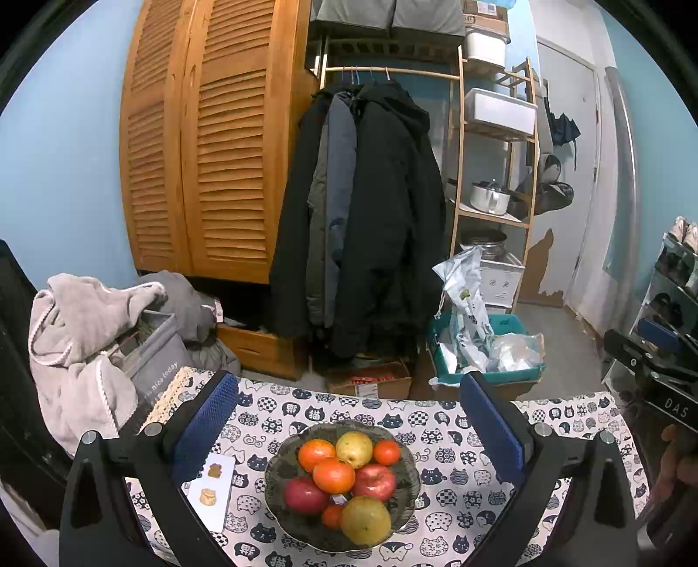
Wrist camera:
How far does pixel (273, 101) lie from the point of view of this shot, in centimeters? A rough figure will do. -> 56 cm
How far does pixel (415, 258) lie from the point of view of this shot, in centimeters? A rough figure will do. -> 68 cm
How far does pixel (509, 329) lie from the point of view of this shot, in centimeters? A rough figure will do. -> 83 cm
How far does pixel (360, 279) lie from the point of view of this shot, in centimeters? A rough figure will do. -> 63 cm
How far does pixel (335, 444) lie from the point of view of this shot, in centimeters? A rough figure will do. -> 42 cm
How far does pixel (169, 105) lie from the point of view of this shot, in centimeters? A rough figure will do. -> 57 cm
